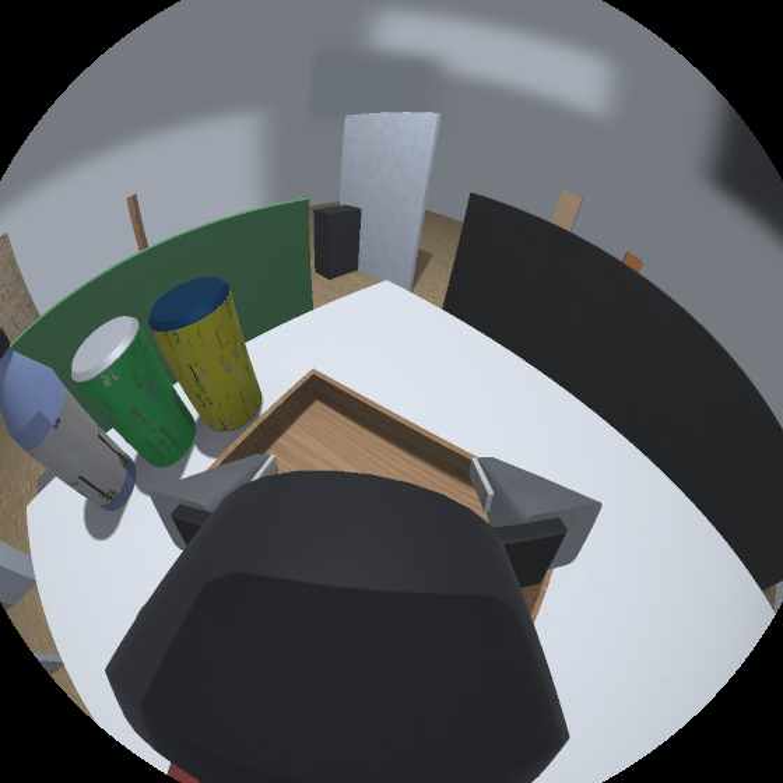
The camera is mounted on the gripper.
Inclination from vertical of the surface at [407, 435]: 1 deg
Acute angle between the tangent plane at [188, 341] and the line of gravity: 0 deg
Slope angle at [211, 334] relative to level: 90 deg
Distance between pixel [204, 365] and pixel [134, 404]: 6.2 cm
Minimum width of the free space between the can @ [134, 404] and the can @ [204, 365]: 0.8 cm
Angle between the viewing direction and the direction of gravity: 41 deg
